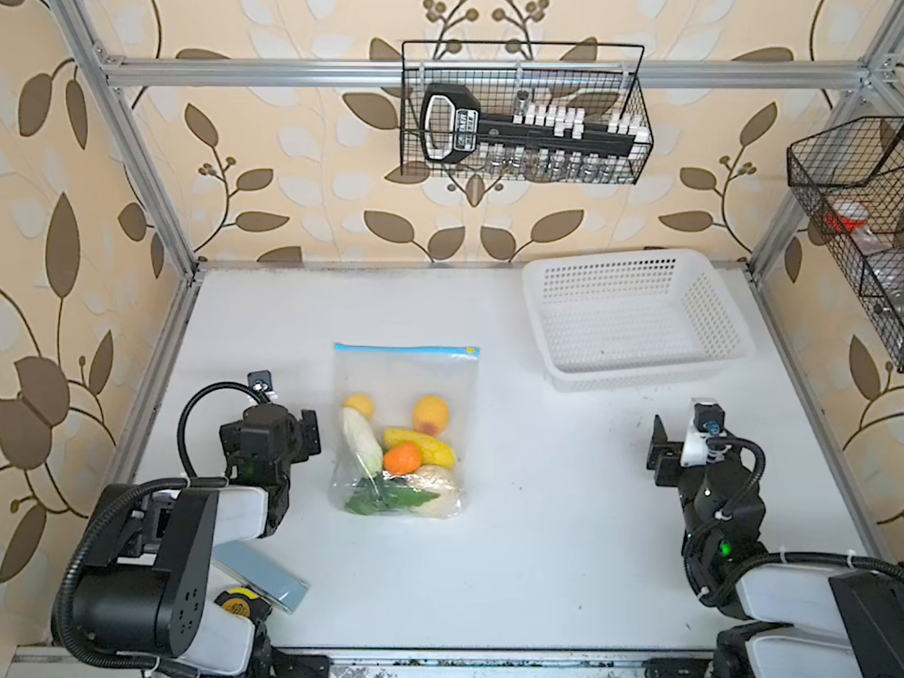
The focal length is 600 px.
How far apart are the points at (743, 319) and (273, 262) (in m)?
0.900
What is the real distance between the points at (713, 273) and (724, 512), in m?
0.558
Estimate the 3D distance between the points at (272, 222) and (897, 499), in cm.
114.3
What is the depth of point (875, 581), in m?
0.472
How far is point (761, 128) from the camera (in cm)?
103.0
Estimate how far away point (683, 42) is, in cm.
90.9
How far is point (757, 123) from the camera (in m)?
1.020
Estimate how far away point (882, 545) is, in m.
0.924
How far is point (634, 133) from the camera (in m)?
0.840
